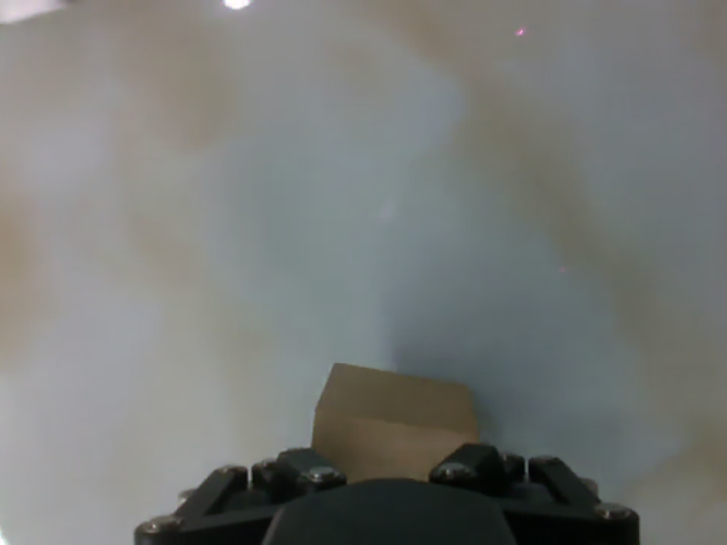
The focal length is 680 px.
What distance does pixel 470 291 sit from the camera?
266 mm

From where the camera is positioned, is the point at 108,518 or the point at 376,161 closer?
the point at 376,161

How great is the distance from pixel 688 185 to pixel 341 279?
0.138m

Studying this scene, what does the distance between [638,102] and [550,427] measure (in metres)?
0.131

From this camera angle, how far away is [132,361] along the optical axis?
27.9cm

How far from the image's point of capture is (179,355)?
0.909ft

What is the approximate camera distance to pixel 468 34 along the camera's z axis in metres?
0.253

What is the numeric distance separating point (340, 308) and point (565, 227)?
9.3 cm

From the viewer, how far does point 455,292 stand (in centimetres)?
26.7

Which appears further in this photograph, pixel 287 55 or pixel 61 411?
pixel 61 411

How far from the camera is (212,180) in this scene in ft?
0.874

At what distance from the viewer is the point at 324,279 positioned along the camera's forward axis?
0.883ft

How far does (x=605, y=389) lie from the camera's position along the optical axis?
268 mm

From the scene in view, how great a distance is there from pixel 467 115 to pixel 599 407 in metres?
0.126

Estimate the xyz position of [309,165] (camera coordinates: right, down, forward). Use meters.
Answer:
(-0.021, -0.041, 0.263)

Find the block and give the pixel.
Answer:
[393,415]

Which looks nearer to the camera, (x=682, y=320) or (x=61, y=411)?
(x=682, y=320)

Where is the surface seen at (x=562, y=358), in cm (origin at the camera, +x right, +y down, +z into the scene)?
(7.9, 3.4, 26.7)
